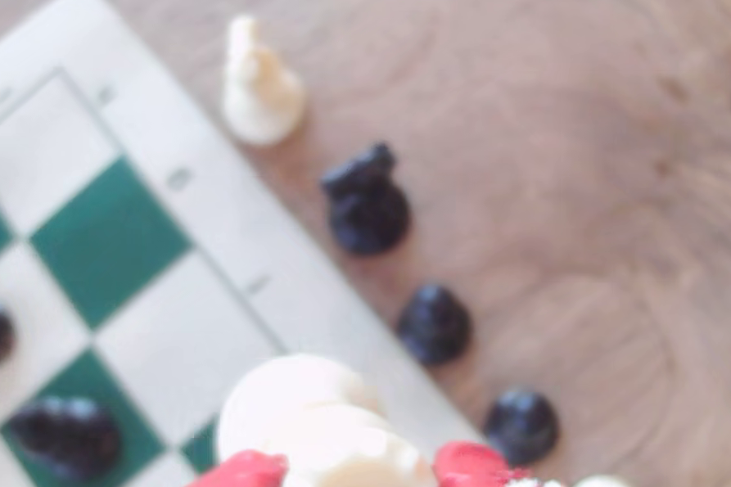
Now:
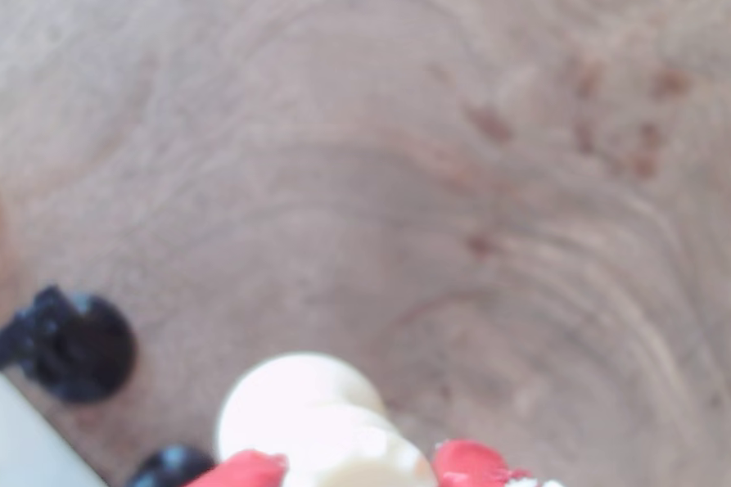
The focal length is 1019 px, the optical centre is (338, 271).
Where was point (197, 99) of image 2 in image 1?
[468, 49]
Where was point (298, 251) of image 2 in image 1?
[537, 160]
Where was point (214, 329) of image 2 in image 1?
[474, 208]
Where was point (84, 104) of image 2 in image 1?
[383, 44]
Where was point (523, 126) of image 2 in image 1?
[695, 92]
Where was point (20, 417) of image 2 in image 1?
[315, 265]
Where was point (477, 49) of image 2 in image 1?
[665, 37]
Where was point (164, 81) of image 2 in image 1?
[444, 34]
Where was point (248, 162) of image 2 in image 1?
[504, 96]
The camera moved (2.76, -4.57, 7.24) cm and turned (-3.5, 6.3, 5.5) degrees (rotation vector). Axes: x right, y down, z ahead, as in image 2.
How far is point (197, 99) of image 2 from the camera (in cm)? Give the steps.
Same point in image 1: (468, 49)
Lens distortion: too large to triangulate
Depth ≈ 20.2 cm
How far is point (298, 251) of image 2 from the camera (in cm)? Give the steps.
Same point in image 1: (537, 160)
Lens distortion: small
Without the rotation = (537, 160) rotated by (3.5, -6.3, -5.5) degrees = (410, 85)
Disparity in y = 85 - 251 = -166 px
Pixels from centre = 85 - 271 = -186 px
Depth = (focal length · move down - pixels from centre · move ahead) / disparity = (1019 · (-4.57) - (-186) · 7.24) / (-166) = (-4656.83 - (-1346.64)) / (-166) = -3310.19 / (-166) = 19.9 cm
